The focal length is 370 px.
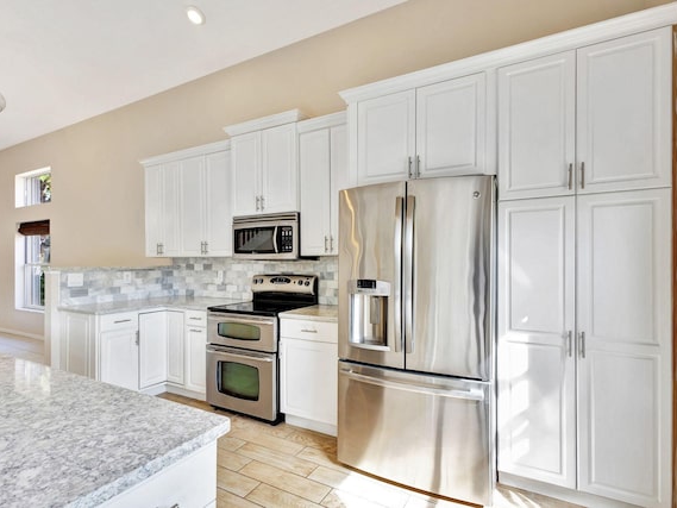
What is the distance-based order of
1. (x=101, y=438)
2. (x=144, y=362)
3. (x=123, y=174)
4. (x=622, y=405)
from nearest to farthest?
(x=101, y=438) → (x=622, y=405) → (x=144, y=362) → (x=123, y=174)

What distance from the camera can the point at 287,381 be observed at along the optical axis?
2.82 meters

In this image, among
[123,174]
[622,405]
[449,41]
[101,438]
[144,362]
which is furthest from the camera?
[123,174]

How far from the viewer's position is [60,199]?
5.69 m

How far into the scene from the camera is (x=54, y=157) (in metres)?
5.81

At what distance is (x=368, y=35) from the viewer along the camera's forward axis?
3202 millimetres

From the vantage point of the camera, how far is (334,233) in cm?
292

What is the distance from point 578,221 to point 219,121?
3.62 meters

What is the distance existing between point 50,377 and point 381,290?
5.04 ft

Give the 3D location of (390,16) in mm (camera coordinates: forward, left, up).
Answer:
(3098, -442, 2002)

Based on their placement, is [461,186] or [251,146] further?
[251,146]

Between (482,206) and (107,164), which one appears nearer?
(482,206)

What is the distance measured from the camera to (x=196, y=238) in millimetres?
3747

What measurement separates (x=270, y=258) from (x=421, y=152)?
1.56 metres

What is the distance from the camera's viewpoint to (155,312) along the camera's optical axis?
352 cm

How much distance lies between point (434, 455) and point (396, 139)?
73.3 inches

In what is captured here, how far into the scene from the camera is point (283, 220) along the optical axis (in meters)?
3.12

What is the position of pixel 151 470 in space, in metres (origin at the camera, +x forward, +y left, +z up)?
(0.73, 0.37, -0.43)

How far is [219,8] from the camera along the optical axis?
323 cm

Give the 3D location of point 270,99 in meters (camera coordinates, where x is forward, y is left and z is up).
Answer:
(3.73, 0.68, 1.57)

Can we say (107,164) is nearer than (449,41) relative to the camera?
No

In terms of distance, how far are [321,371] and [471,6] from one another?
2.93 metres

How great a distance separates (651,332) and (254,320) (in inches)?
96.5
